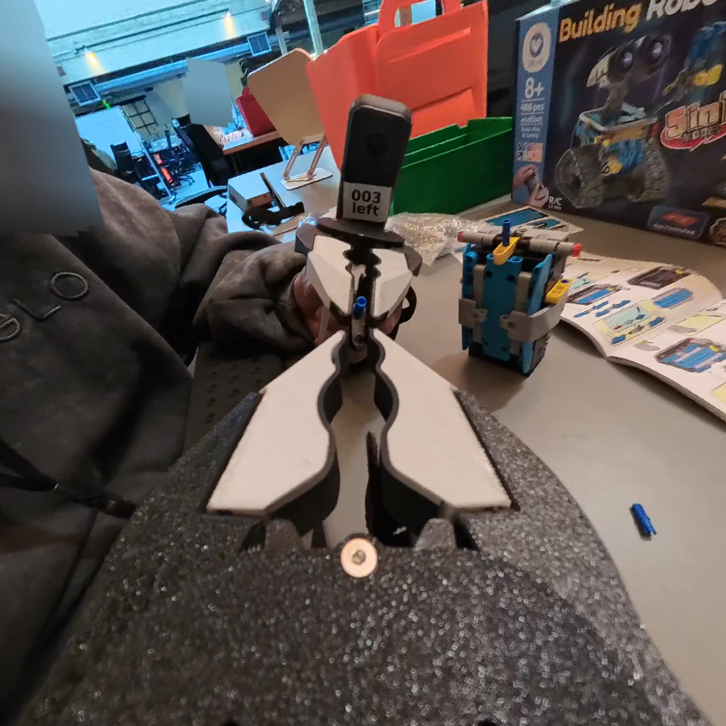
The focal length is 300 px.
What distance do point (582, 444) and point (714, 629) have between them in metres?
0.095

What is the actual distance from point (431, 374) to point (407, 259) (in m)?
0.132

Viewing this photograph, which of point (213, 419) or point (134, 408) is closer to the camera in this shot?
point (213, 419)

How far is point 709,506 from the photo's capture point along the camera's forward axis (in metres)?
0.167

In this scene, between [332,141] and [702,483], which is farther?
[332,141]

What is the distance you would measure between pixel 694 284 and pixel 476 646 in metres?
0.377

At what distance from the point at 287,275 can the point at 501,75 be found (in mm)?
1251

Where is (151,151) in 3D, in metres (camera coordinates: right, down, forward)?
(-3.166, -3.177, 4.567)

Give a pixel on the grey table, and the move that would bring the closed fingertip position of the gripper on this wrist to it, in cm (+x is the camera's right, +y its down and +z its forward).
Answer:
(589, 432), offset (15.8, 6.3, 5.9)

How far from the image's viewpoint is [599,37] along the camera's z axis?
0.326 meters

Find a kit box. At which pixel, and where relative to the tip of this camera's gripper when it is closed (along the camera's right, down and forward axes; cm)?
(628,110), offset (29.2, -26.2, 18.2)

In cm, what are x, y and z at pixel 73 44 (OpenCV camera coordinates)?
(-404.4, -445.0, 425.0)

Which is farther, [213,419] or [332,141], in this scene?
[332,141]

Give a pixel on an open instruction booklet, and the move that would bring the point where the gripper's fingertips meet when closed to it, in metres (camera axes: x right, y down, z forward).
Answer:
[648,322], offset (0.243, -0.019, 0.107)

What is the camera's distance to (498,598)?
0.047 metres

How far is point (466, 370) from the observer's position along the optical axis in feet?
0.912

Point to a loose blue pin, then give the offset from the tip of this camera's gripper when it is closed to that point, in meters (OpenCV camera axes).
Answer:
(643, 524), offset (0.151, 0.102, 0.011)

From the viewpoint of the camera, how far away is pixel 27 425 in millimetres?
213

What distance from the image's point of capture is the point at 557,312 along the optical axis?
21.6 centimetres

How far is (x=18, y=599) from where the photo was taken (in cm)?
18.4

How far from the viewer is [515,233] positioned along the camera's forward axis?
0.209 meters
